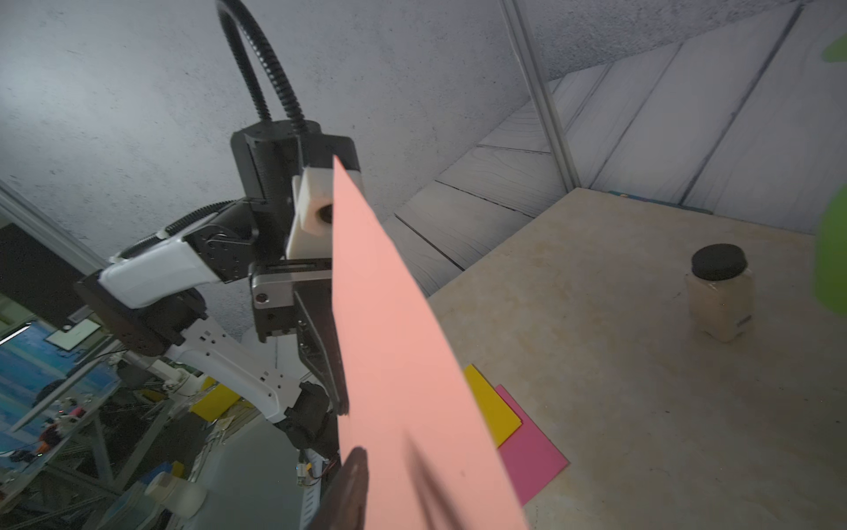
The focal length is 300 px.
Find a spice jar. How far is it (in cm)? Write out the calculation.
Position in the image: (719, 280)
Edge pixels: (715, 244), (727, 342)
Size in the image = √((727 − 715)² + (342 − 244)²) = 99 px
Actual size ≈ 11.2 cm
Depth = focal length × actual size ÷ size in the image = 300 × 11.2 ÷ 99 = 33.9 cm
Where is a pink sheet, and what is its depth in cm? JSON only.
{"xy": [534, 460], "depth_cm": 37.3}
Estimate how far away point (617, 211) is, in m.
0.586
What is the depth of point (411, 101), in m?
0.643
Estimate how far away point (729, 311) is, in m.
0.326
